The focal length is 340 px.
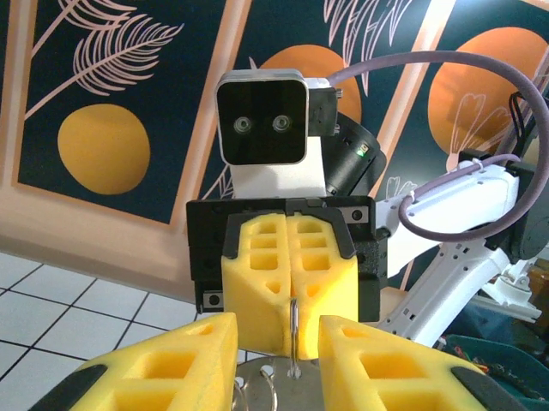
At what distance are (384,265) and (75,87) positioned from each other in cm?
63.4

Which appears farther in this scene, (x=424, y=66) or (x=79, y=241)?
(x=79, y=241)

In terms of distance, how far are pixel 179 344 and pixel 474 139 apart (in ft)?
2.518

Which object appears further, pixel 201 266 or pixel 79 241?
pixel 79 241

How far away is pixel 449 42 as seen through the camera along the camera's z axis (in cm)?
62.9

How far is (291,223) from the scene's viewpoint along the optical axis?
146 mm

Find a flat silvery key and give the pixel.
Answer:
(296, 381)

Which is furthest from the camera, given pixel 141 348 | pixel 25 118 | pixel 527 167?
pixel 25 118

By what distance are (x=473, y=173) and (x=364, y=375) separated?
14.67 inches

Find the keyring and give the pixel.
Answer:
[294, 330]

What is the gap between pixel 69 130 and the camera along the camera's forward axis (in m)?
0.648

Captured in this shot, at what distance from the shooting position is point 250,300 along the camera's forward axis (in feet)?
0.364

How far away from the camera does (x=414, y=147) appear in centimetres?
68.5

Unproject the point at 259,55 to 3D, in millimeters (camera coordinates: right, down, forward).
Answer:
(-25, -281, 623)

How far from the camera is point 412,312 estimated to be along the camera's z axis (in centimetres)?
42.0

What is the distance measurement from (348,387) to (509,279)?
1.460m

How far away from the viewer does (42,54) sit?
60.8 centimetres

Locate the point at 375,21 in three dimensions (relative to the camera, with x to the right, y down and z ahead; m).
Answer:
(0.186, -0.338, 0.613)

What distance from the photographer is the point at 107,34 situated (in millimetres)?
604
